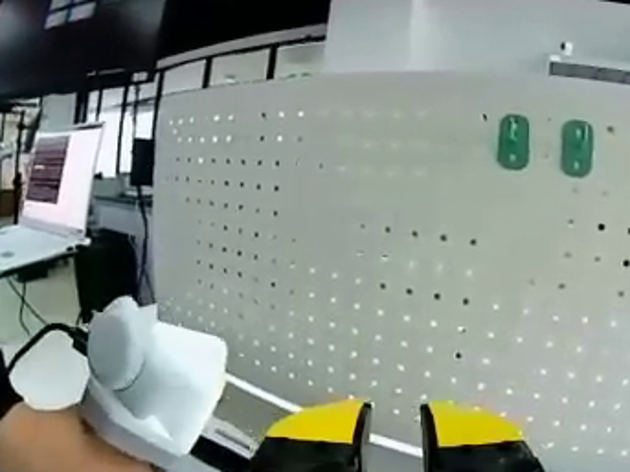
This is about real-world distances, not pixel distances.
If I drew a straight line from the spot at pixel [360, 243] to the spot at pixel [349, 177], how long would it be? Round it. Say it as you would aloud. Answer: six centimetres
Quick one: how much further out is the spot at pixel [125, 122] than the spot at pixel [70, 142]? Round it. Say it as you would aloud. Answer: four hundred fifty-six centimetres
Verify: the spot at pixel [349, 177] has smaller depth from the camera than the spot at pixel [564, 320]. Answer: no
